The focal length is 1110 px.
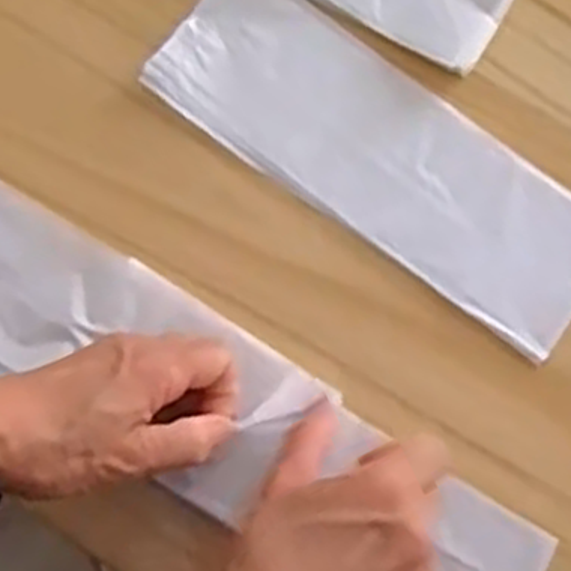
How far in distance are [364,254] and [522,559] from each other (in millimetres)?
161

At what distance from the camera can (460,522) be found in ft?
1.741

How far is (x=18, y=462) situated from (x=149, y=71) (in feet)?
0.702

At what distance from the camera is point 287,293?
1.810ft

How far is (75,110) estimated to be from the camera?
0.561 meters

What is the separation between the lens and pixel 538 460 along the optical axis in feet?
1.773

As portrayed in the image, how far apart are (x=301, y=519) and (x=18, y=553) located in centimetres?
58.3

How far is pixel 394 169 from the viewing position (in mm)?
557

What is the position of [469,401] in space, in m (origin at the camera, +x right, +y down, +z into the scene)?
(0.089, 0.056, 0.543)

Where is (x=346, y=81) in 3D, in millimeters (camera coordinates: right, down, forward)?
(31, -105, 562)

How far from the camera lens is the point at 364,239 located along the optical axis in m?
0.554

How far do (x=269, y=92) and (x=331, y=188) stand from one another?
59 millimetres

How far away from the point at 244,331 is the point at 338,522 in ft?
0.394

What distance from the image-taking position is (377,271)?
0.552 m

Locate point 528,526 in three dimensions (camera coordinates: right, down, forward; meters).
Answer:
(0.115, 0.113, 0.535)

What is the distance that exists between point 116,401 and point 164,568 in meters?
0.107

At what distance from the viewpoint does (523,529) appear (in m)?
0.535

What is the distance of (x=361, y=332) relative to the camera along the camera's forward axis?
54.7cm
